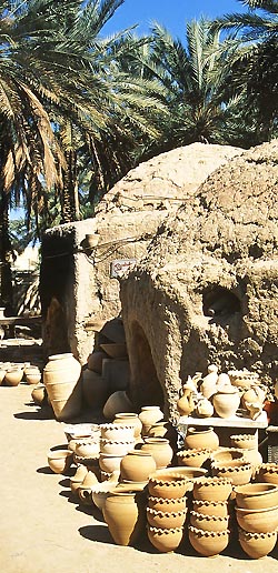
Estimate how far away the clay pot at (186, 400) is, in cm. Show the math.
Opposite edges: (185, 388), (187, 415)
True size ~ 20.9 cm
Apparent size = sqrt((187 - 185)**2 + (415 - 388)**2) = 27 px
Focal length ~ 710 px
Distance from the camera = focal length * true size / apparent size = 710 * 20.9 / 27 = 549.6 cm
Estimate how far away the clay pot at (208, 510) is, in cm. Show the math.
Opposite edges: (192, 508), (228, 510)
True size ~ 20.4 cm
Apparent size = sqrt((228 - 192)**2 + (510 - 508)**2) = 36 px
Distance from the camera = focal length * true size / apparent size = 710 * 20.4 / 36 = 402.3 cm
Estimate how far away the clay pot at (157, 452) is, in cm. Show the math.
Opposite edges: (141, 449), (172, 449)
True size ~ 21.9 cm
Apparent size = 172 - 141 = 31 px
Distance from the camera = focal length * true size / apparent size = 710 * 21.9 / 31 = 501.6 cm
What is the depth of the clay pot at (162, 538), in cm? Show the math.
Opposite edges: (147, 537), (182, 537)
True size ~ 20.0 cm
Apparent size = 182 - 147 = 35 px
Distance from the camera = focal length * true size / apparent size = 710 * 20.0 / 35 = 405.7 cm
